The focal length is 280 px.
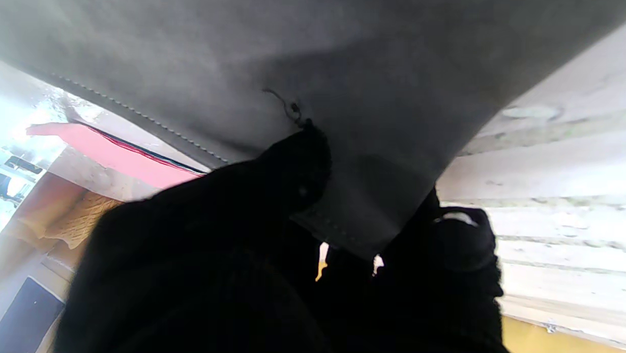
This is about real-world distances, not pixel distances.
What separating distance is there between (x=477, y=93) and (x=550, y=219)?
0.331 ft

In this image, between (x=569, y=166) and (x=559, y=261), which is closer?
(x=569, y=166)

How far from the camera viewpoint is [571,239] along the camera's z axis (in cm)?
14.0

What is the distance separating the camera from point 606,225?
4.66 inches

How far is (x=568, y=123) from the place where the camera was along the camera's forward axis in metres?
0.078

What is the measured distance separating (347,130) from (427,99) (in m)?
0.026

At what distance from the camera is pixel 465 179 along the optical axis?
0.123 meters

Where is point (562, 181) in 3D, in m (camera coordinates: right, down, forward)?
(0.093, 0.002, 0.102)

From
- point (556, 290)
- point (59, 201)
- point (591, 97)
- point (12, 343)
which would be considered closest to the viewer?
point (591, 97)

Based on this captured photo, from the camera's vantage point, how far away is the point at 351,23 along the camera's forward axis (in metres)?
0.065

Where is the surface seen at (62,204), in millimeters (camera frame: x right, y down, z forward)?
(-758, 83, 828)

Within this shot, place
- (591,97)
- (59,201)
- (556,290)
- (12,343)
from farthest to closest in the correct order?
(59,201)
(12,343)
(556,290)
(591,97)

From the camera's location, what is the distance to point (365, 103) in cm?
8.2

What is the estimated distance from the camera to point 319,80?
83 mm

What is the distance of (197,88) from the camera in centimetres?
10.6

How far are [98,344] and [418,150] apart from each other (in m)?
0.086

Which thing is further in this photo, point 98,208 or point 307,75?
point 98,208

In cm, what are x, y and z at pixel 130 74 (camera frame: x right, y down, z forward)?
(-7.5, -4.2, 11.4)

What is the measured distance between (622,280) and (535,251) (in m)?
0.055

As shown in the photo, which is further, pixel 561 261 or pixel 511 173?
pixel 561 261

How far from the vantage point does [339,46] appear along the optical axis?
71mm

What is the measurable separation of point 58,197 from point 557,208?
1134mm
